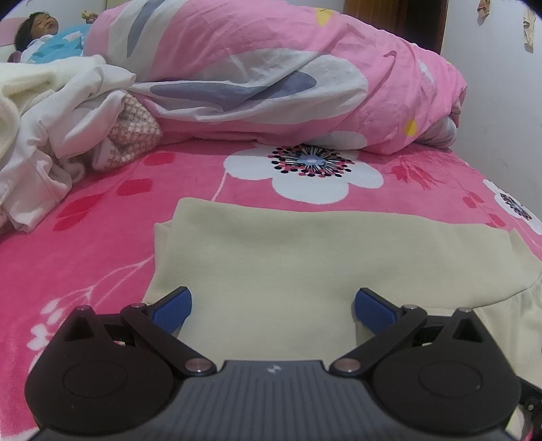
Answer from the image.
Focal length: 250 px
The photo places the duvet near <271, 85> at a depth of 31.5 centimeters.
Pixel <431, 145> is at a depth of 63.9 centimeters.
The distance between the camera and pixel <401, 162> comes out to 45.7 centimeters.
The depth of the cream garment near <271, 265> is 15.7 centimeters.
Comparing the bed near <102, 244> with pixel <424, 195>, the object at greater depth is pixel <424, 195>.
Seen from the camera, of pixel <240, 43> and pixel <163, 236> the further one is pixel <240, 43>.
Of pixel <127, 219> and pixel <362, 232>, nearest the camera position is pixel <362, 232>.
